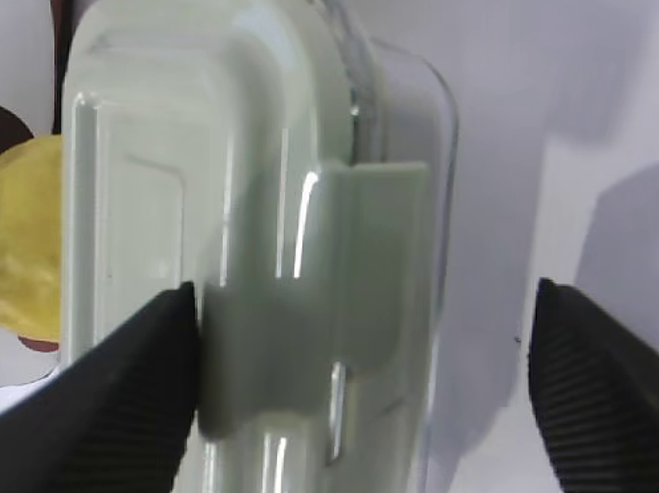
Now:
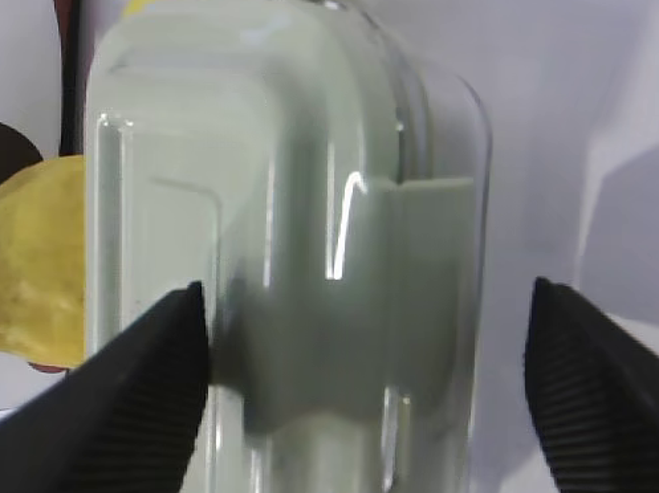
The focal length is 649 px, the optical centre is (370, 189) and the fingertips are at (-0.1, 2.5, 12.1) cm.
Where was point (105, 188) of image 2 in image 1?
[81, 166]
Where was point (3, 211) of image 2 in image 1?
out of view
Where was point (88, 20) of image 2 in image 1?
[80, 1]
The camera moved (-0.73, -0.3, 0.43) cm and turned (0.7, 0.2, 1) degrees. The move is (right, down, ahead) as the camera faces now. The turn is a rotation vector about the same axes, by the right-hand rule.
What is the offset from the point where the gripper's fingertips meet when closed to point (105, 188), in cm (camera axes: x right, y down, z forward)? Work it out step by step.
Same point in image 1: (81, 166)
Lens distortion: small
Without the rotation = (81, 166) rotated by (-0.7, -0.2, -1) degrees = (78, 179)
Disparity in x = 78 − 105 = -27 px
Pixels from centre = 78 − 370 = -292 px
Depth = (focal length × move right − pixels from centre × move ahead) ÷ disparity = (649 × (-0.73) − (-292) × 0.43) ÷ (-27) = (-473.77 − (-125.56)) ÷ (-27) = -348.21 ÷ (-27) = 12.9 cm
Right of the camera = (x − centre x) × depth ÷ focal length = (105 − 370) × 12.9 ÷ 649 = -5.3 cm
Down from the camera = (y − centre y) × depth ÷ focal length = (188 − 189) × 12.9 ÷ 649 = 0.0 cm
Offset = (right, down, depth) − fingertips = (-5.3, 0.0, 12.9) − (-0.1, 2.5, 12.1) = (-5.2, -2.5, 0.8) cm
Between the fingers? no
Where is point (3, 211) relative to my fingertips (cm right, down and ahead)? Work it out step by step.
Same point in image 1: out of view, so can't triangulate
Depth by eye ≈ 20.7 cm
Right of the camera = (x − centre x) × depth ÷ focal length = (3 − 370) × 20.7 ÷ 649 = -11.7 cm
Down from the camera = (y − centre y) × depth ÷ focal length = (211 − 189) × 20.7 ÷ 649 = 0.7 cm
Offset = (right, down, depth) − fingertips = (-11.7, 0.7, 20.7) − (-0.1, 2.5, 12.1) = (-11.6, -1.8, 8.6) cm
Between the fingers? no
